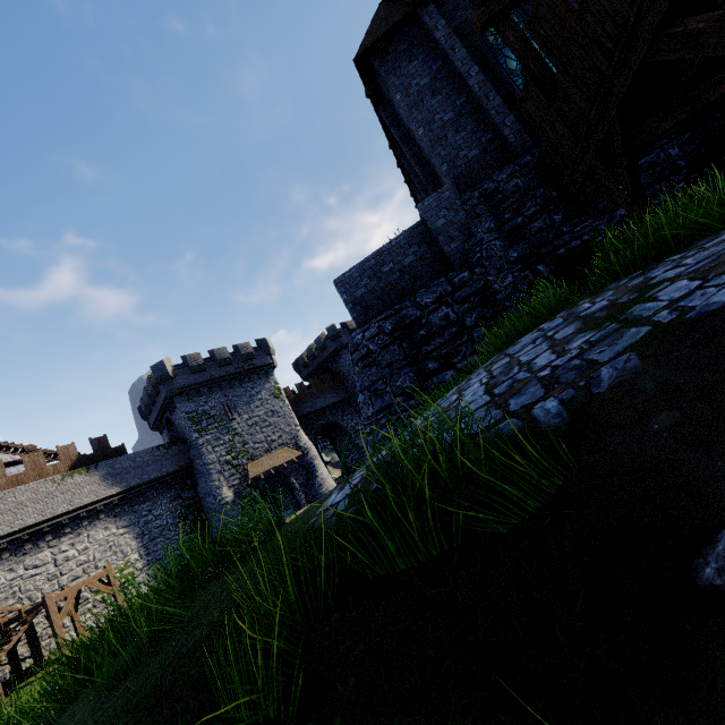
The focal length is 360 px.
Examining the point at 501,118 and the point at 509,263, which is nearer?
the point at 509,263

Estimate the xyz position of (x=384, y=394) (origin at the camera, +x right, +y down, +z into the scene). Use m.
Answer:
(0.57, 0.83, 9.37)

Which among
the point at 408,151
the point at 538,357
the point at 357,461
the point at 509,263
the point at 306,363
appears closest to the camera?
the point at 538,357

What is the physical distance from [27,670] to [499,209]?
2829cm

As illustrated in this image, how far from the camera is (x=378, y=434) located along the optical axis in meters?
9.26

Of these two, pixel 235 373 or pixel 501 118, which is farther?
pixel 235 373

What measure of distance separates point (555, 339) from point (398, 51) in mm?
13216

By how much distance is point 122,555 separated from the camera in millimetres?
25438

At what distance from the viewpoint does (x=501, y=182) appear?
1010cm

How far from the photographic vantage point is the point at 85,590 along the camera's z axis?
23.2 m

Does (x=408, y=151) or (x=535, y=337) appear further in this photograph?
(x=408, y=151)

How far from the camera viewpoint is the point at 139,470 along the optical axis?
28406mm

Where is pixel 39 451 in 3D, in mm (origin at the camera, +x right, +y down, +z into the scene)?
(-22333, 6140, 25031)

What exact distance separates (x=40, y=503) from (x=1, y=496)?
1.96m

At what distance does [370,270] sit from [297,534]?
9.32 m

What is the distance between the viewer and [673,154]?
8.67m

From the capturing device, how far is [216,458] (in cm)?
3130

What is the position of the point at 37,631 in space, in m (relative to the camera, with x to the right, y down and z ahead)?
(-18.72, 15.52, 20.91)

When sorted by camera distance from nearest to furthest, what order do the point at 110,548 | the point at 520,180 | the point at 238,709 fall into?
1. the point at 238,709
2. the point at 520,180
3. the point at 110,548

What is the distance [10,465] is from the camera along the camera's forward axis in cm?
2548

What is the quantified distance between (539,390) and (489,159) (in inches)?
427

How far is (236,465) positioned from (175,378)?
30.4 ft

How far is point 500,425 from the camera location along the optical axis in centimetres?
233
